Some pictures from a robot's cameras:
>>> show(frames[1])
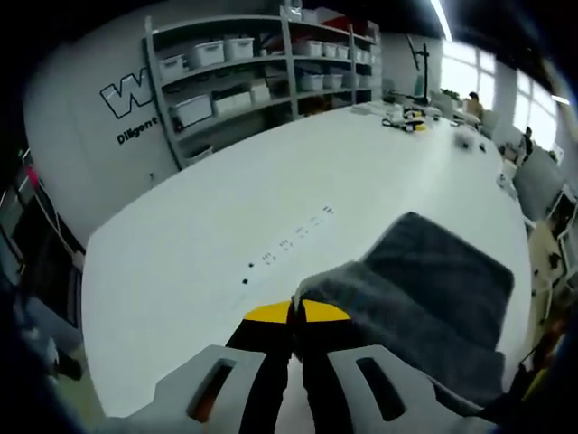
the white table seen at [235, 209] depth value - 45.5 centimeters.
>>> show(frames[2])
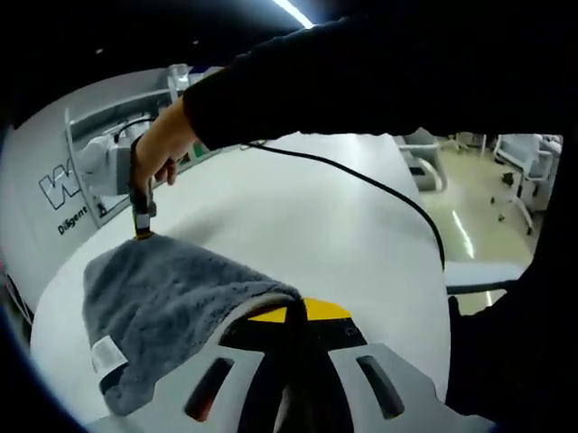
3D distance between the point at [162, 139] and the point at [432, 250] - 26.8 centimeters.
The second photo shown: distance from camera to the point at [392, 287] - 11.9 centimeters.
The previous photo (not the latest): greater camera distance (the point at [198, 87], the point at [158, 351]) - The point at [198, 87].
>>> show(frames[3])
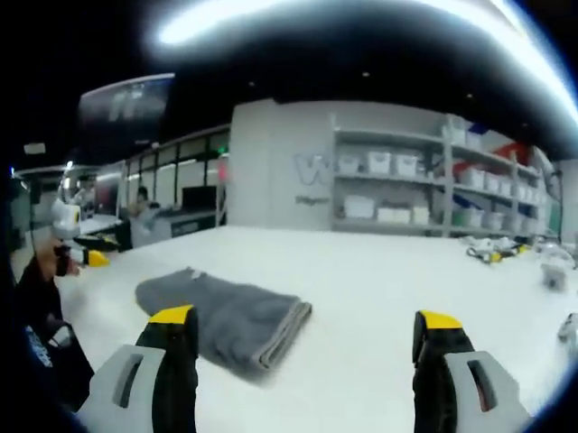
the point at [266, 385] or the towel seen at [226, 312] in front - The point at [266, 385].
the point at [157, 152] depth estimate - 412.4 centimeters.
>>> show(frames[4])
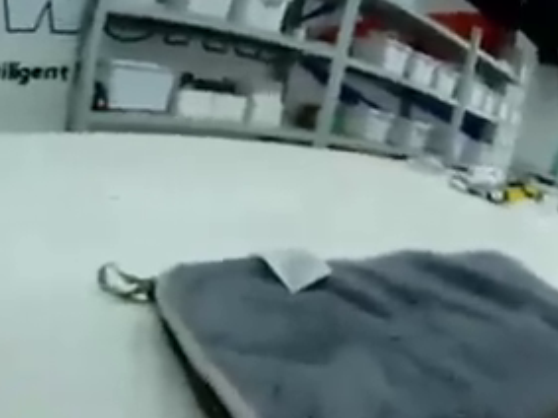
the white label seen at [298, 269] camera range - 25.8 centimeters.
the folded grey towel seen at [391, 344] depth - 20.2 centimeters.
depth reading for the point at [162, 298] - 21.8 centimeters.
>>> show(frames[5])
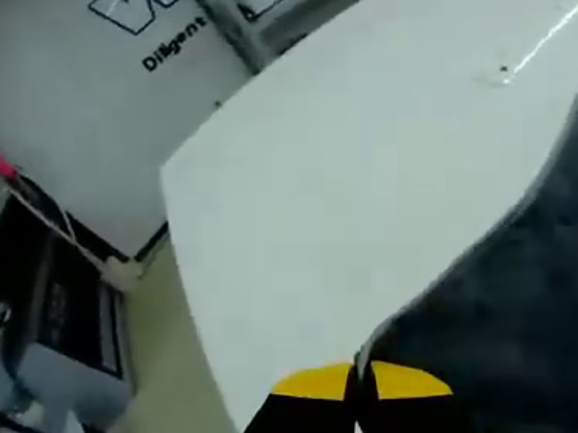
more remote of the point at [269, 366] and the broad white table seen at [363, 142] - The broad white table seen at [363, 142].
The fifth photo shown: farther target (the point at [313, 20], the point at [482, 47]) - The point at [313, 20].
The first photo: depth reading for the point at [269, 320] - 8.4 centimeters.
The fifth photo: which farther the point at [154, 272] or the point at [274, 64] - The point at [154, 272].
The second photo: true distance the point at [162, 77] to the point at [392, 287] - 354.6 centimeters.
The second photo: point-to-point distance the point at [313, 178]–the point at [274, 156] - 32.8 centimeters.
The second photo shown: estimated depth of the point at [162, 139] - 14.4 centimeters.
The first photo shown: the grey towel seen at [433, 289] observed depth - 23.8 centimeters.
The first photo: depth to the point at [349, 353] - 5.9 centimeters.
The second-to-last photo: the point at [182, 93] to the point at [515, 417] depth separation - 227.9 centimeters.
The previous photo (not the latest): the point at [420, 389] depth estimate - 16.6 centimeters.
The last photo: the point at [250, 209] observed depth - 43.4 centimeters.
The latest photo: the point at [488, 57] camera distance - 34.1 centimeters.
